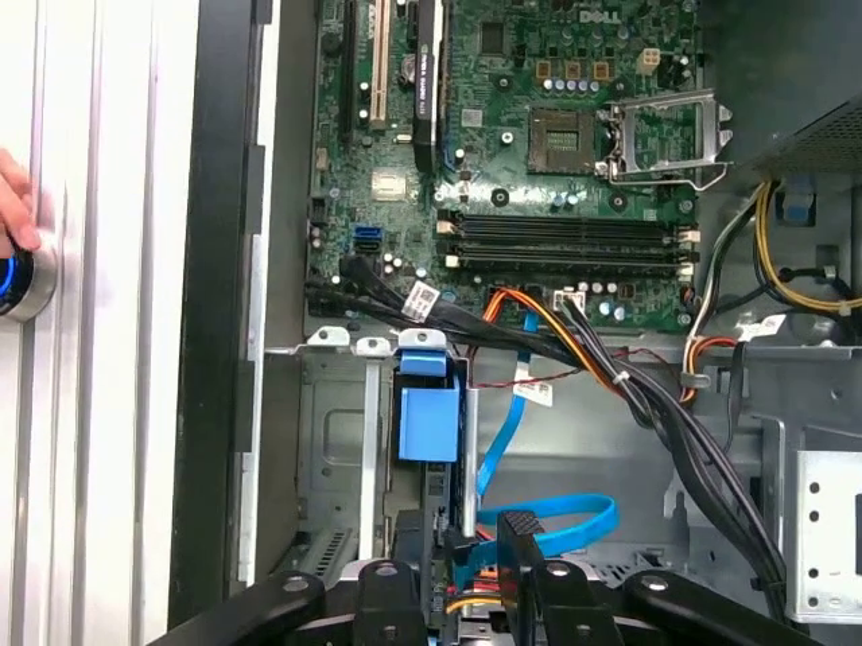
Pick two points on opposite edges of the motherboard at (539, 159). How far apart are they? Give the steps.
Actual size ≈ 24.0 cm
Edge pixels: (314, 147), (702, 168)
Size in pixels = √((702 − 314)² + (168 − 147)²) = 389 px
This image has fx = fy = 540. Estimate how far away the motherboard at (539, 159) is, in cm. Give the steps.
Depth = focal length × actual size / size in pixels = 540 × 24.0 / 389 = 33.3 cm
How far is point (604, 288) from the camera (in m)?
0.333
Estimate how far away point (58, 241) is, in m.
0.361
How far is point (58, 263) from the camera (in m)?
0.360
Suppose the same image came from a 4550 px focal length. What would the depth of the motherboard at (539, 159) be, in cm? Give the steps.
Depth = focal length × actual size / size in pixels = 4550 × 24.0 / 389 = 280.7 cm
